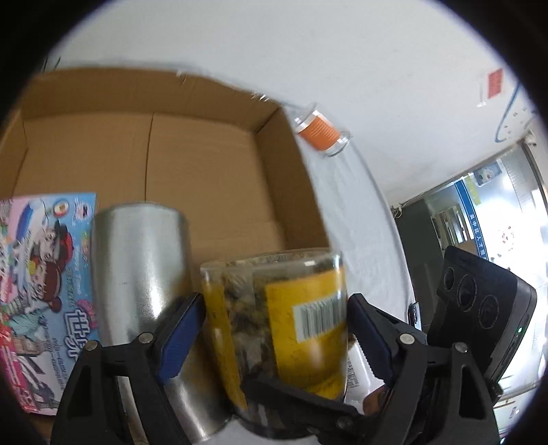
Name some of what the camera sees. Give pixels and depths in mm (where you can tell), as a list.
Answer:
- shiny steel cup [139, 274]: 95 mm
- yellow label [300, 321]: 81 mm
- colourful picture book [40, 274]
- orange label [321, 132]: 409 mm
- open cardboard box [205, 143]: 258 mm

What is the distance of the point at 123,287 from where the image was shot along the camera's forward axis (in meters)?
0.088

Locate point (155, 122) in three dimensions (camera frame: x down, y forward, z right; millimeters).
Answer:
(-153, 220, -159)

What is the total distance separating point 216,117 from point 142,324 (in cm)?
30.3

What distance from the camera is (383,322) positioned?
0.075 meters

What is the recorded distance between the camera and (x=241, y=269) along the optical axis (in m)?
0.085

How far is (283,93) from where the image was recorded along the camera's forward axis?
17.29 inches

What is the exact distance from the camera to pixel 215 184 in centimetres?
24.5

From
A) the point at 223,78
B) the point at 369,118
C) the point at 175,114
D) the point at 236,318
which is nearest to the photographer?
the point at 236,318

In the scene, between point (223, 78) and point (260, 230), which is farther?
point (223, 78)

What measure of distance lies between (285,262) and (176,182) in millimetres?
187

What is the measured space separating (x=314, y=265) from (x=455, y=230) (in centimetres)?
236.8

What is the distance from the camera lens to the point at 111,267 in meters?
0.088

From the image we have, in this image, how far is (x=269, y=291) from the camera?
0.268ft

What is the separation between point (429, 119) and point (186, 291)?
3.362 feet

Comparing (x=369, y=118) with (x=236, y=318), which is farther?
(x=369, y=118)

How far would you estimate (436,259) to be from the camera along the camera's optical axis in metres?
1.734

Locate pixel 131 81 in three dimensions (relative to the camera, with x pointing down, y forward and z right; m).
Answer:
(-0.201, 0.170, -0.186)
